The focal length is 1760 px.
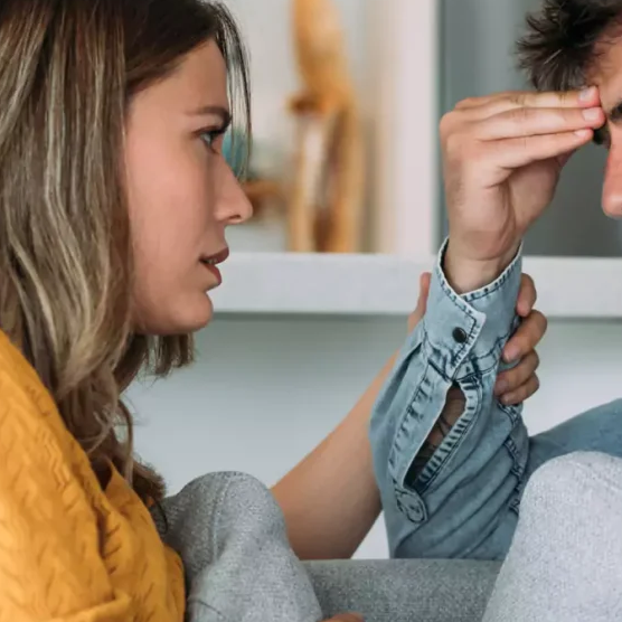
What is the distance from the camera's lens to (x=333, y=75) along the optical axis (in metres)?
3.64

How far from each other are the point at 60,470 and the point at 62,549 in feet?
0.21

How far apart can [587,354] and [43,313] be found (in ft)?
3.52

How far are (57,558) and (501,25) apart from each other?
261 centimetres

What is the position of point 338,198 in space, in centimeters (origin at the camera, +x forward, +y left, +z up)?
(350, -5, 22)

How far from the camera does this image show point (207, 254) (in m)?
1.35

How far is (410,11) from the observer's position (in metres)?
3.47

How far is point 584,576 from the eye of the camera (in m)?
1.18

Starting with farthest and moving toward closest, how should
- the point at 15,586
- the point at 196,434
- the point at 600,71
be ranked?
1. the point at 196,434
2. the point at 600,71
3. the point at 15,586

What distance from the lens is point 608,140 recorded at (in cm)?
161

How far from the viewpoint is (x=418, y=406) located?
64.7 inches

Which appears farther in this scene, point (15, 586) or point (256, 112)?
point (256, 112)

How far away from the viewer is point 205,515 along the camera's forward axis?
133 cm

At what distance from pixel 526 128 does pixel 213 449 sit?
2.18 feet

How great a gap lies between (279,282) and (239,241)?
1.88 metres

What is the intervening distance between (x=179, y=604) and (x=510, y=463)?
56 cm

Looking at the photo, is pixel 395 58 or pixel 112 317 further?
pixel 395 58

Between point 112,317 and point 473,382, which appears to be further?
point 473,382

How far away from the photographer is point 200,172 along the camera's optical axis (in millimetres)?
1314

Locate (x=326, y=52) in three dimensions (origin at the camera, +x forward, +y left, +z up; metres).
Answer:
(3.66, -0.03, 0.53)

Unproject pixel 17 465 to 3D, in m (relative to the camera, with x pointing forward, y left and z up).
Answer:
(1.04, 0.17, -0.09)

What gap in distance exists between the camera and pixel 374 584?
148cm

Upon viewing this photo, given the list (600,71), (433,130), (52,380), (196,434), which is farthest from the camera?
(433,130)
